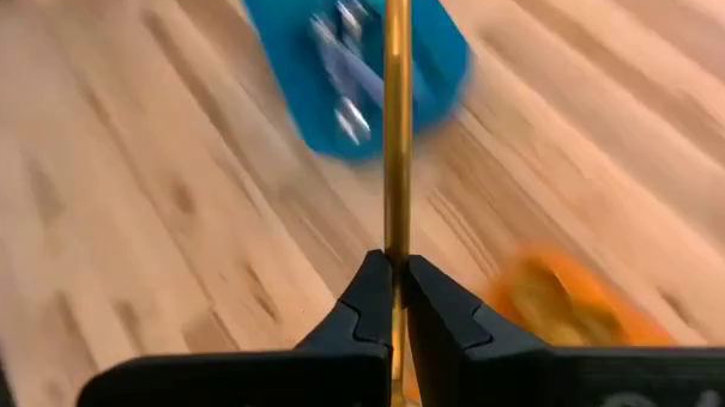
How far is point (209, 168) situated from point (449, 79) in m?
0.230

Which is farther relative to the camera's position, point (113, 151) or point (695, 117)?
point (113, 151)

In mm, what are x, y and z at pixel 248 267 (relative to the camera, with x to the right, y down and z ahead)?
(-97, 55, 332)

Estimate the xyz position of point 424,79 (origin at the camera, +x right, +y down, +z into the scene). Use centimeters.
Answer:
(5.1, -10.2, 31.6)

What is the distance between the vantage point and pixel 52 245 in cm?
40.1

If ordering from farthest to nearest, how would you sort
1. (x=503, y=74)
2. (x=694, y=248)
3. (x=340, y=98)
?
(x=340, y=98) > (x=503, y=74) > (x=694, y=248)

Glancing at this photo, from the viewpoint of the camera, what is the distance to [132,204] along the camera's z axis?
382 mm

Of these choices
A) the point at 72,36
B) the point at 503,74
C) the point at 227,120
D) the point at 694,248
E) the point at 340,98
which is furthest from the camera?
the point at 72,36

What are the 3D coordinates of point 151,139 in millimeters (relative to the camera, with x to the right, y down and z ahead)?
(-212, -65, 392)

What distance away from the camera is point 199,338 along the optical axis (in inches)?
13.07

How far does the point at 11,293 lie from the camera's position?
0.403 meters

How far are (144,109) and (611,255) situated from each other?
17.36 inches

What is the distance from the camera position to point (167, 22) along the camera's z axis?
420 millimetres

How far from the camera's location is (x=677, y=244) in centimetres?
24.9

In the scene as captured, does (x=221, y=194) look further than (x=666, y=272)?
Yes

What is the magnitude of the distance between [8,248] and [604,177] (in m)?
0.571

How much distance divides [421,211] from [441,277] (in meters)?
0.216

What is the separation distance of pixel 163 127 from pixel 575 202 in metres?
0.378

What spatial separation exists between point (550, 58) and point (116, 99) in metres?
0.427

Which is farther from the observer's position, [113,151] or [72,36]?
[72,36]

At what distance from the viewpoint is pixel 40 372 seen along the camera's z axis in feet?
1.220

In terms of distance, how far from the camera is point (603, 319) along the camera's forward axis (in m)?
0.248

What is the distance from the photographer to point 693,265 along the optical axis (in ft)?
0.800
